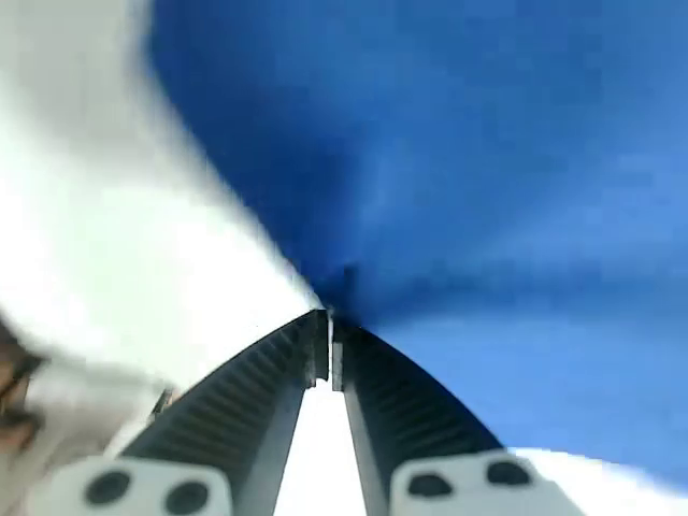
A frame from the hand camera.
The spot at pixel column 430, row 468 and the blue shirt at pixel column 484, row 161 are 0.07 metres apart.
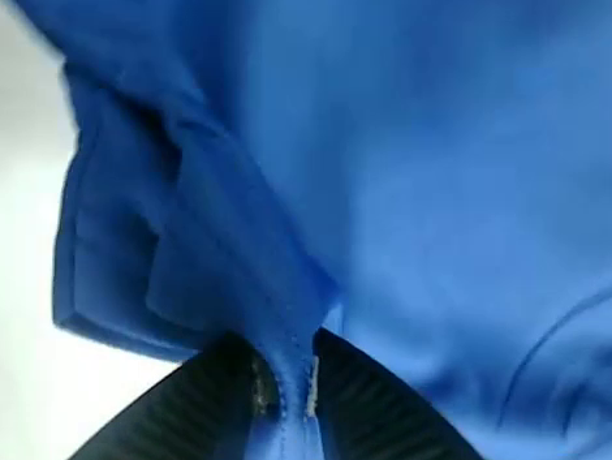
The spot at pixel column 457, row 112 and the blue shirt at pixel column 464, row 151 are 0.01 metres apart.
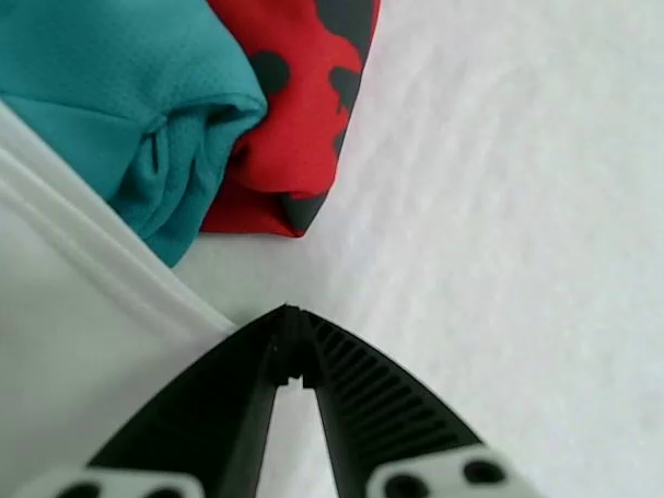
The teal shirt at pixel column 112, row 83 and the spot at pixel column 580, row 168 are 0.16 metres apart.
